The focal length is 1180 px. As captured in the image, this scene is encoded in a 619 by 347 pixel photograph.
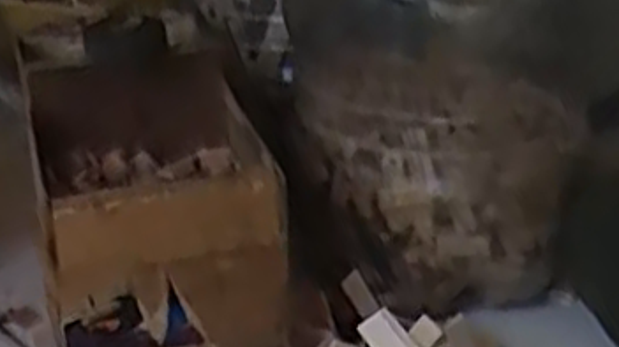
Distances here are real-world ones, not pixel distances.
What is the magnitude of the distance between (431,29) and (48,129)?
11.36 inches

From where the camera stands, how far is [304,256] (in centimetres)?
91.6

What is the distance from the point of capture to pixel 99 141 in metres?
0.89

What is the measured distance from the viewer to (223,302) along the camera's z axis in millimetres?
775

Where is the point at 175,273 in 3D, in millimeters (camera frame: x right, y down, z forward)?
(-85, 64, 743)

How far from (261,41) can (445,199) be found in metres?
0.25

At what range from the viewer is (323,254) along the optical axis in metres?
0.91

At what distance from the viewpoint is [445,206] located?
2.782 feet

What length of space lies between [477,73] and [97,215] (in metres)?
0.30

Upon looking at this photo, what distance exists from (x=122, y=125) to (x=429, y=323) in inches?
10.68

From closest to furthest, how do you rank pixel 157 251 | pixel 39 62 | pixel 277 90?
1. pixel 157 251
2. pixel 39 62
3. pixel 277 90

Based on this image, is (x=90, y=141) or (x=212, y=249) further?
(x=90, y=141)

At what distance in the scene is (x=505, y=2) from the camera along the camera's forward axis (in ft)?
2.71

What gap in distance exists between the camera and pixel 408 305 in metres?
0.88

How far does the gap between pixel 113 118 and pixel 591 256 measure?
365 millimetres

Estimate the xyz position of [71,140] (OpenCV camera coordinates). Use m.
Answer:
(-0.179, -0.025, 0.877)

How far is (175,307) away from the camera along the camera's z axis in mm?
745

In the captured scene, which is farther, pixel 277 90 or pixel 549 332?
pixel 277 90

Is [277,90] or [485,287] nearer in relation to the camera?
[485,287]

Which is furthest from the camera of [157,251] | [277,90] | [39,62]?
[277,90]

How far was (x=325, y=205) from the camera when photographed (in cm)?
89.5

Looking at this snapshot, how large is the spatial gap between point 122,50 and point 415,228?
0.813 feet

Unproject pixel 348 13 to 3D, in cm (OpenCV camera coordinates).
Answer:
(2.9, -12.1, 88.8)
